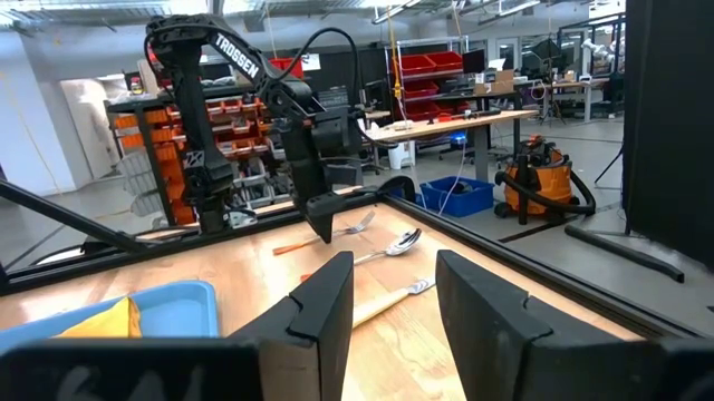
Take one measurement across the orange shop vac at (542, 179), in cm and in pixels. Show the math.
Real size ≈ 58.3 cm
Opposite edges: (538, 136), (546, 219)
Size in pixels = √((546 − 538)² + (219 − 136)²) = 83 px
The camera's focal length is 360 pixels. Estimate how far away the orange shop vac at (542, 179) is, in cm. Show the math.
Distance from the camera = focal length × real size ÷ size in pixels = 360 × 58.3 ÷ 83 = 252.9 cm
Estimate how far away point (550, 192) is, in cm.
241.2
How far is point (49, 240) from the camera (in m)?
3.27
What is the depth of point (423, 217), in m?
0.69
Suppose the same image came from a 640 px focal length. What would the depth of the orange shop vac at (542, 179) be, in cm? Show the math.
Distance from the camera = focal length × real size ÷ size in pixels = 640 × 58.3 ÷ 83 = 449.5 cm
